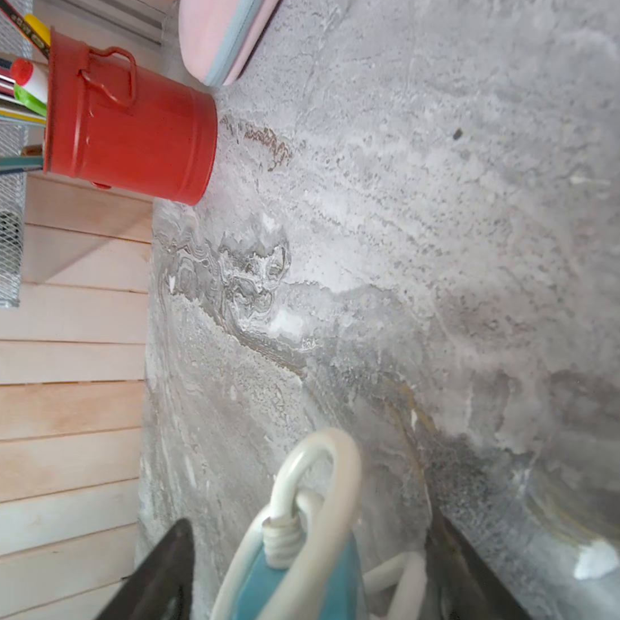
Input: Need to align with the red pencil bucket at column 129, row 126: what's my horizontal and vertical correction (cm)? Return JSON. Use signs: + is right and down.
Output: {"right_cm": -13.7, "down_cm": -8.6}
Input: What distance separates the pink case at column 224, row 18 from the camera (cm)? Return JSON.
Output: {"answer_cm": 22.7}
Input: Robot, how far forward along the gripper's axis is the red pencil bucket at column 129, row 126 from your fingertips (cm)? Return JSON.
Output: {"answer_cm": 24.5}
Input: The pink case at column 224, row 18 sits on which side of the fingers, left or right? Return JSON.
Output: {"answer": "left"}
